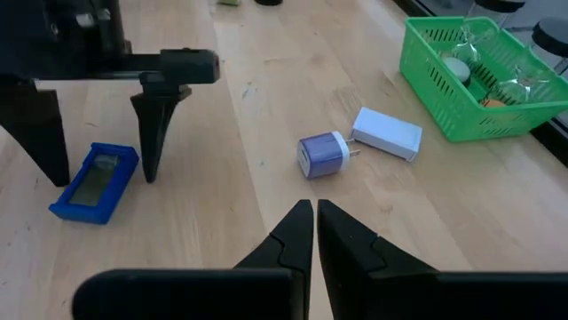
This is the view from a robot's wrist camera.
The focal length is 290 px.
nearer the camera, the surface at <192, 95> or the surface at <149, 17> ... the surface at <192, 95>
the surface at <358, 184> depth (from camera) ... 24.9 cm
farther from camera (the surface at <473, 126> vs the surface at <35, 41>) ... the surface at <473, 126>
